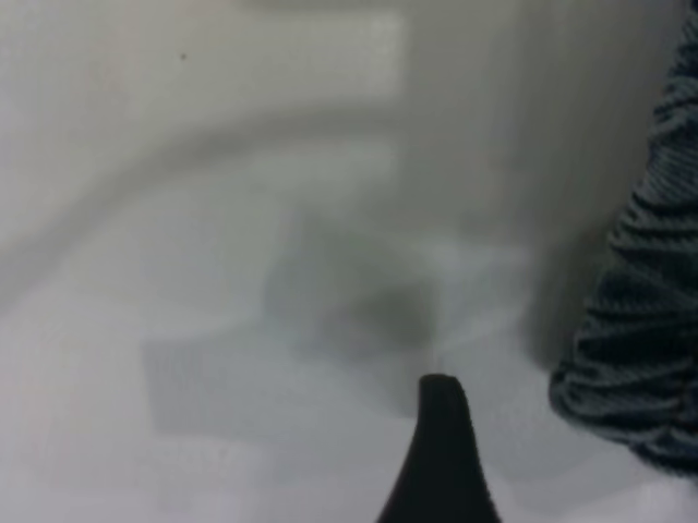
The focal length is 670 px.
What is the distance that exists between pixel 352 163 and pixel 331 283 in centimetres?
2.3

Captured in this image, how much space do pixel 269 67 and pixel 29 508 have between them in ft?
0.337

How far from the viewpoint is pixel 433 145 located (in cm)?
11.4

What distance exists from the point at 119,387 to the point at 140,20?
6.7 centimetres

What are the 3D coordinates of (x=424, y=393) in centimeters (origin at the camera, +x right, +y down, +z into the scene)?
(1.2, 2.2, 11.7)

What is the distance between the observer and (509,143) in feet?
0.374

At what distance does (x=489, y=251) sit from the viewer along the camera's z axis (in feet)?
0.397

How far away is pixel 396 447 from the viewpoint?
135 mm

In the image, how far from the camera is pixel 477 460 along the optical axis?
96 millimetres

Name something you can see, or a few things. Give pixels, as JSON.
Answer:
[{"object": "gathered waistband", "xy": [644, 328]}]

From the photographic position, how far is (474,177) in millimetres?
116

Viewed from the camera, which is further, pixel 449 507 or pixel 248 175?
pixel 248 175

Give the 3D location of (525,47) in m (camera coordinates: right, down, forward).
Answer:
(0.027, -0.036, 0.108)

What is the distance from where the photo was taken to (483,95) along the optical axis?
111 mm

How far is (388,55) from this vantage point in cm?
10.8
